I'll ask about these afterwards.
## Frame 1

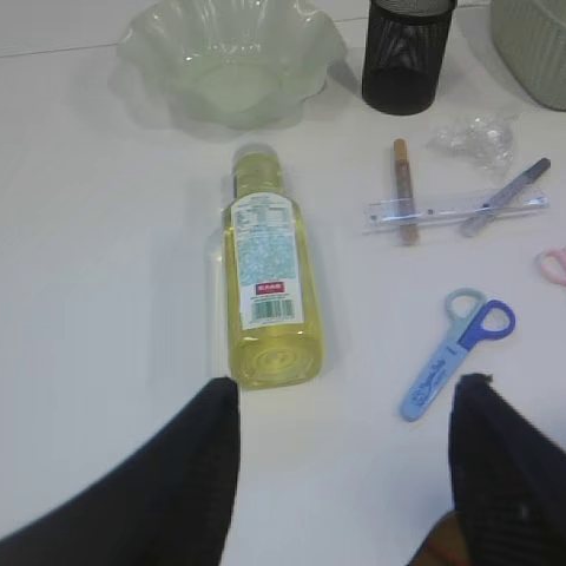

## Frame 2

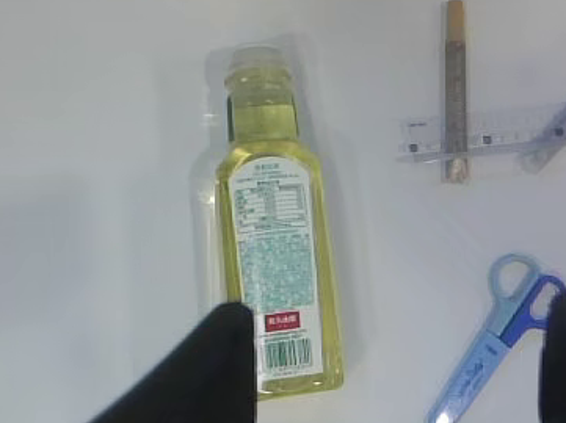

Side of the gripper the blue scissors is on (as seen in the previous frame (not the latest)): right
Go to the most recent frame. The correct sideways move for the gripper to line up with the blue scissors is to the right.
